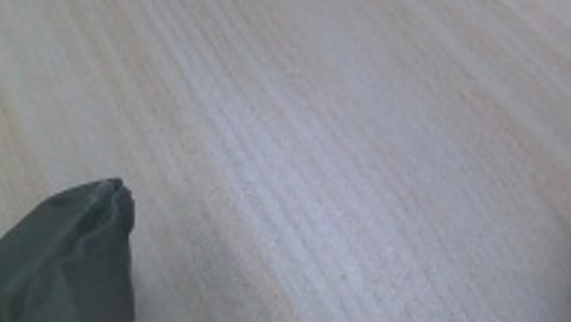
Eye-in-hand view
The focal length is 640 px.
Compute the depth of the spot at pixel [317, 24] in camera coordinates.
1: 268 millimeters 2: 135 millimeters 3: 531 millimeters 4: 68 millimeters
2
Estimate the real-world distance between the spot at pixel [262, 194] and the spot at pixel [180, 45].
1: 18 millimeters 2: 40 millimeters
2
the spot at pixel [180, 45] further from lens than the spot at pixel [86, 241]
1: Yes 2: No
1
